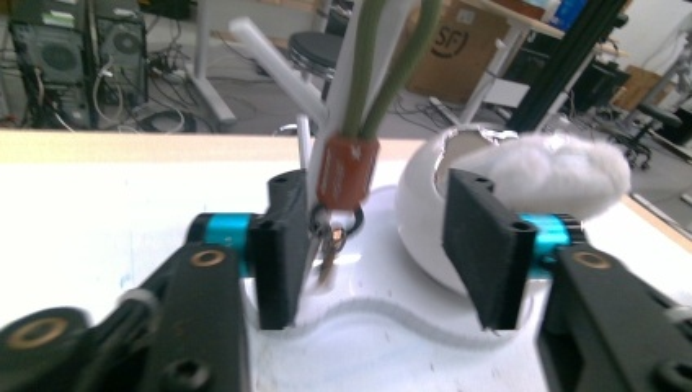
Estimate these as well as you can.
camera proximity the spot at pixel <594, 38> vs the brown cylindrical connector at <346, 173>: brown cylindrical connector at <346, 173>
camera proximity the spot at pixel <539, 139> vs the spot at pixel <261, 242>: spot at pixel <261, 242>
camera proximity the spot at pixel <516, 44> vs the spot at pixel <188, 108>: spot at pixel <188, 108>
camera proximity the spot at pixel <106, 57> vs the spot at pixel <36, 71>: spot at pixel <36, 71>
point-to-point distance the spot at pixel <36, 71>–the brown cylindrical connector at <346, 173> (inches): 55
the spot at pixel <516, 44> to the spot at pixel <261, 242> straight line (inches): 104
